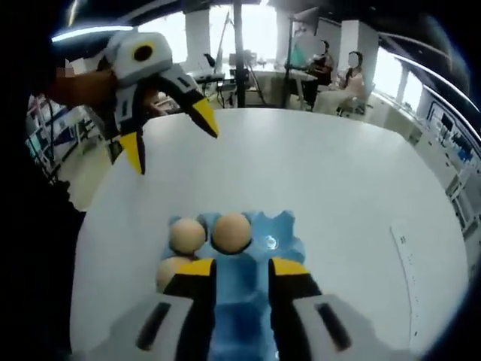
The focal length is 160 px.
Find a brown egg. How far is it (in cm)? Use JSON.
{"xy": [233, 227], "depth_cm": 14.3}
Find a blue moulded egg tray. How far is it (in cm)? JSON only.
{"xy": [236, 285], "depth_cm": 12.5}
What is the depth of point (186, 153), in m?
0.300
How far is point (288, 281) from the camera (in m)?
0.067
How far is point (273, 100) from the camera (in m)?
2.097
